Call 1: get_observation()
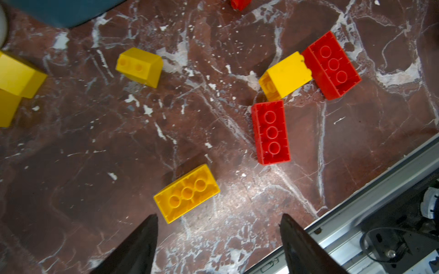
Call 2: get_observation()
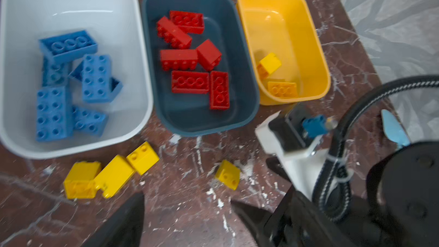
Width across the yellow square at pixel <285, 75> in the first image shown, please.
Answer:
3.2 cm.
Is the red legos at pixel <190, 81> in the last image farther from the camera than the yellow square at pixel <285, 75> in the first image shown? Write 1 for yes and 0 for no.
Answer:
1
